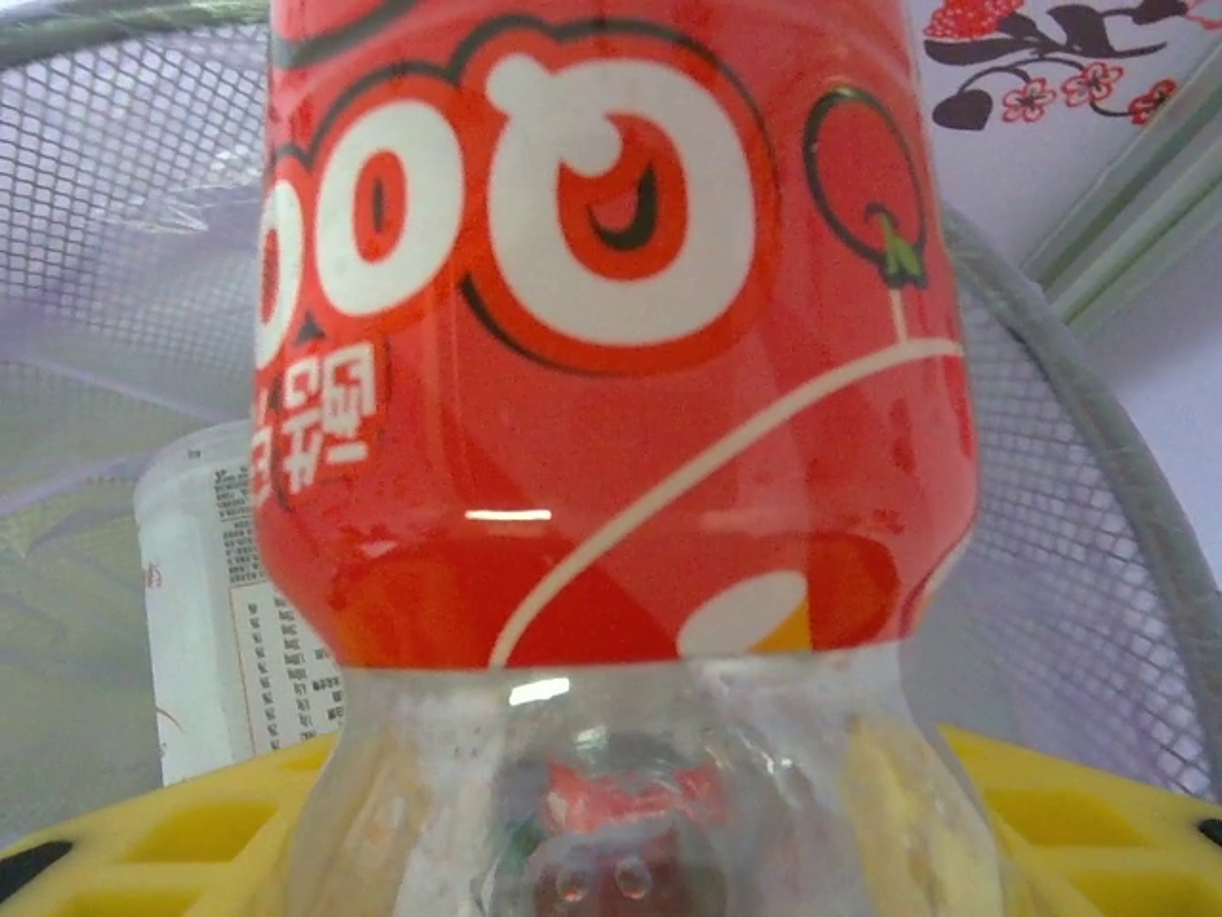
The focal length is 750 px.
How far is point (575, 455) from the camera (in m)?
0.062
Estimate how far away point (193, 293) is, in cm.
18.0
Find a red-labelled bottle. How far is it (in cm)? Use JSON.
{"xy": [613, 457], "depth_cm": 6.3}
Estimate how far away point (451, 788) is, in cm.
6.3
